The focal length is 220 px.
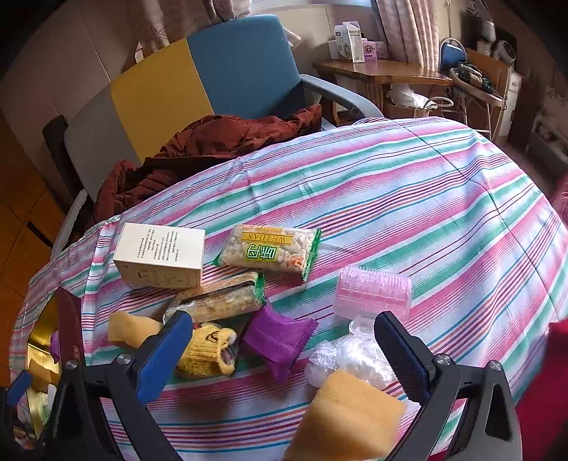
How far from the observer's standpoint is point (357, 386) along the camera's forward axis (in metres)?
0.108

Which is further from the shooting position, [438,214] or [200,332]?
[438,214]

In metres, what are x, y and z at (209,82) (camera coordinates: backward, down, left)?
(-0.626, -0.641, 0.282)

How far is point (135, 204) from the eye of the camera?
44.9cm

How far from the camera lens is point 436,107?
66.1cm

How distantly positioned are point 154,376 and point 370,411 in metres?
0.110

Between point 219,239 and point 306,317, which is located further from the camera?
point 219,239

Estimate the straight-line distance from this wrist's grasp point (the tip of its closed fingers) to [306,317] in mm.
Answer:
77

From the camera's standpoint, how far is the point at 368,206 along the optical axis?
0.256 metres

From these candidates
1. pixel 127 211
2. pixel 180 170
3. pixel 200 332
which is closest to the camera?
pixel 200 332

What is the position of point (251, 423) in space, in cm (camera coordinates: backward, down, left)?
(-14.5, 15.4, 2.7)

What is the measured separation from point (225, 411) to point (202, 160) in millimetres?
447

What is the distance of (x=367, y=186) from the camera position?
273 mm

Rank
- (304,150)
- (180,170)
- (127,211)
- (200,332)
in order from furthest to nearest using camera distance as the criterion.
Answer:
(180,170), (127,211), (304,150), (200,332)

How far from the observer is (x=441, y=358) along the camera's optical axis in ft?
0.202

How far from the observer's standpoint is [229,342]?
170mm

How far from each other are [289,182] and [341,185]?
0.075 m

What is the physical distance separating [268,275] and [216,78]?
0.824 metres

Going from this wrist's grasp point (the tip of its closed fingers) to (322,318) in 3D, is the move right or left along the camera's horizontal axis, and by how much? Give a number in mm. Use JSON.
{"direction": "right", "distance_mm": 36}

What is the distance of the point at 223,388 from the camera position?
169mm

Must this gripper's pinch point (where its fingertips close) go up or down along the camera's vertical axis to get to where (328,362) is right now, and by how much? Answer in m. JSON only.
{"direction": "down", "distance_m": 0.044}

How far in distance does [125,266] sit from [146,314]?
8.3 cm

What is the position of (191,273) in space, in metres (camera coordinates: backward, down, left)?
(-0.204, 0.025, 0.091)

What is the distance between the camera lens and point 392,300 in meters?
0.158

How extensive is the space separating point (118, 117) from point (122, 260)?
885mm

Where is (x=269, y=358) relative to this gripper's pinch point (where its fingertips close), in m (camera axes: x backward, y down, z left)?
(-0.024, 0.048, 0.011)
